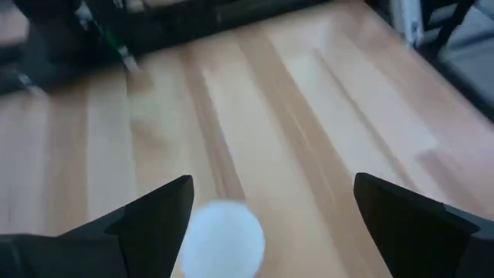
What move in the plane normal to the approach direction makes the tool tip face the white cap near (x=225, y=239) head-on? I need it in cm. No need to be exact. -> left by 2; down by 5
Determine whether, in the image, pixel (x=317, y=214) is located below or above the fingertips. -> below
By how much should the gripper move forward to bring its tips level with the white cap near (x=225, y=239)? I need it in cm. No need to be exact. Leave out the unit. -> 2
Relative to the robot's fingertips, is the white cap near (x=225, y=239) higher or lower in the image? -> lower
